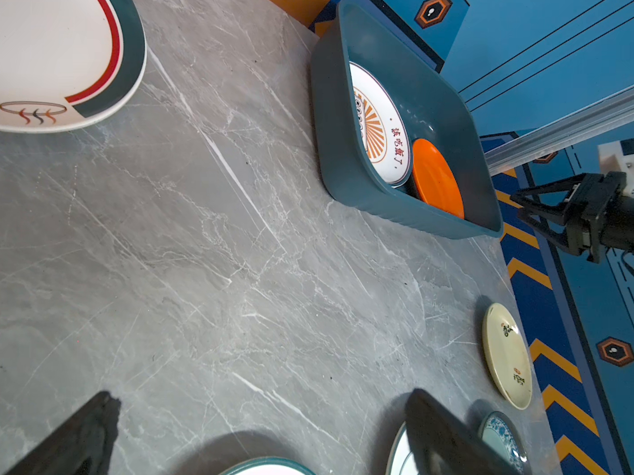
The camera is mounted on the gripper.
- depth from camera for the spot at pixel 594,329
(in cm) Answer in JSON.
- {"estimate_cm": 68.0}
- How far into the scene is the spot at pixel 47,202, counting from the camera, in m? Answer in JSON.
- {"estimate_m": 0.162}
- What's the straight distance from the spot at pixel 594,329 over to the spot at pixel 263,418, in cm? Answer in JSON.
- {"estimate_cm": 71.4}
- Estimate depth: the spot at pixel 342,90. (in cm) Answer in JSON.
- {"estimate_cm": 32.2}
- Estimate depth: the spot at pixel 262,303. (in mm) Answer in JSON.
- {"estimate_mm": 258}
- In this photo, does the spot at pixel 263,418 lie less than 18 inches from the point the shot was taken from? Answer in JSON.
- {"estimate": true}
